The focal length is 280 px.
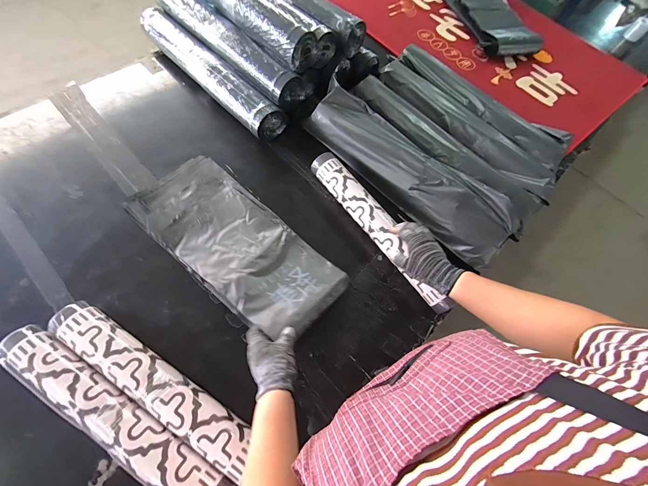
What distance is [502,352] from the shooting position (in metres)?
0.29

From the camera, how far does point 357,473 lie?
0.808 feet

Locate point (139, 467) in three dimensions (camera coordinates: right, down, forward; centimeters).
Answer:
(-29.3, 35.6, 44.7)

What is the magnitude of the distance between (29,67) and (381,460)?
260.4 cm

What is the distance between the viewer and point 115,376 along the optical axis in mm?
497

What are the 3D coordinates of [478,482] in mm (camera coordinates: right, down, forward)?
(105, 164, 193)

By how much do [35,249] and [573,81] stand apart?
1.63 meters

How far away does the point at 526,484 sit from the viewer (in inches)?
7.02

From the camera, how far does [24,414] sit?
0.50 meters

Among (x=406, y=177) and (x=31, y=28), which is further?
(x=31, y=28)

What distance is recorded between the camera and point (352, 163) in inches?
30.72

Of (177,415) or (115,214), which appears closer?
(177,415)

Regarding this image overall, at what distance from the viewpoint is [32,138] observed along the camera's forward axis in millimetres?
716

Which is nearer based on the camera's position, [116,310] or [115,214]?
[116,310]

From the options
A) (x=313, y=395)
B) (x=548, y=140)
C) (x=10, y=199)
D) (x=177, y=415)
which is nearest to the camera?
(x=177, y=415)

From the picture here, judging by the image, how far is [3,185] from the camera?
2.167 feet

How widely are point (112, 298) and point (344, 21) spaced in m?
0.89

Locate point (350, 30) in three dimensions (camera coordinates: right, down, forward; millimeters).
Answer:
(74, -586, 778)

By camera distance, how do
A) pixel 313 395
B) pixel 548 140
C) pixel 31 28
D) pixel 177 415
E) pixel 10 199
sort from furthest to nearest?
pixel 31 28
pixel 548 140
pixel 10 199
pixel 313 395
pixel 177 415

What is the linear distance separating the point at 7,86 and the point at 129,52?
2.251ft

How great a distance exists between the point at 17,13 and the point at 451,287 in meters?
2.78

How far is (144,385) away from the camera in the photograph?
1.622ft

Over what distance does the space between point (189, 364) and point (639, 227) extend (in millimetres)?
2222
